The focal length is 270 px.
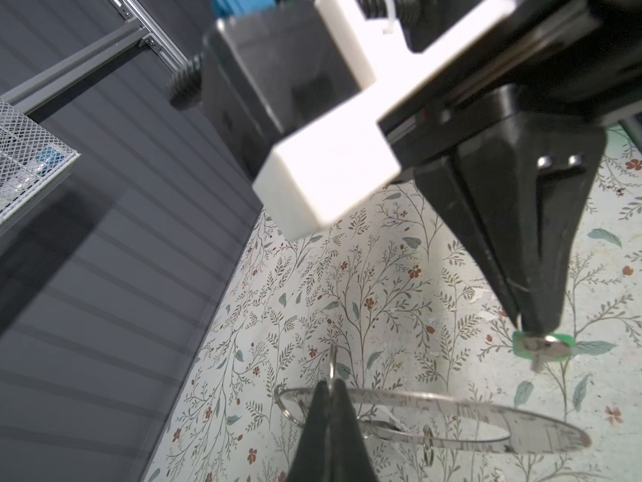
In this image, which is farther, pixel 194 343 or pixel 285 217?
pixel 194 343

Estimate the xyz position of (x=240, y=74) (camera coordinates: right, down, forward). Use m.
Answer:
(-0.015, -0.030, 0.052)

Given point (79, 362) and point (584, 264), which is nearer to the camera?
point (584, 264)

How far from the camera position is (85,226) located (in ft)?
1.629

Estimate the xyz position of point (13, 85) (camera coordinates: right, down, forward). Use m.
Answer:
(-0.497, -0.236, 0.454)

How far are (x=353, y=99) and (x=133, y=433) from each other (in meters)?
0.657

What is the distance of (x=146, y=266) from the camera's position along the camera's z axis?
56.3 cm

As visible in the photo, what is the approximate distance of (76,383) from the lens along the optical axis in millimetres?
450

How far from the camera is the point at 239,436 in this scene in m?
0.390

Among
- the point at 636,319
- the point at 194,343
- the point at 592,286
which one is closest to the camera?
the point at 636,319

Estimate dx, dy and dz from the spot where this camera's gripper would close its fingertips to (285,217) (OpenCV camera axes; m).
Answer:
(-0.010, -0.056, -0.031)

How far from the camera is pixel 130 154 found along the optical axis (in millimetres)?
577

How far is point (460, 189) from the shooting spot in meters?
0.103

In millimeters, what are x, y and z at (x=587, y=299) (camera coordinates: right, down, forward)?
(245, 50, 240)

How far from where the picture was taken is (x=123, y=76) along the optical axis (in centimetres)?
59.2

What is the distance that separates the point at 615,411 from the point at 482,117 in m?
0.254

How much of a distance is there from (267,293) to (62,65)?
52.6cm

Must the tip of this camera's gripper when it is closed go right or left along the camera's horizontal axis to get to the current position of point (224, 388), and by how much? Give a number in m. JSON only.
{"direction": "left", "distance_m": 0.165}

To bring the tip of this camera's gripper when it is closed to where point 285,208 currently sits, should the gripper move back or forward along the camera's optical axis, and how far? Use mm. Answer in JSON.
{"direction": "back", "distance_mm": 33}

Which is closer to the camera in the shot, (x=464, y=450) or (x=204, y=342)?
(x=464, y=450)

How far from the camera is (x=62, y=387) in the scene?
0.438m

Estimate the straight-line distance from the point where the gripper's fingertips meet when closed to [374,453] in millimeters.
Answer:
244

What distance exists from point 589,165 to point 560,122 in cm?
2.8

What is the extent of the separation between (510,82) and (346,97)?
65 millimetres

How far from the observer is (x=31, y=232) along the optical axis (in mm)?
442

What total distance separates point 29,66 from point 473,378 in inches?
30.98

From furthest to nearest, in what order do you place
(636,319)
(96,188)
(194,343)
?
(194,343), (96,188), (636,319)
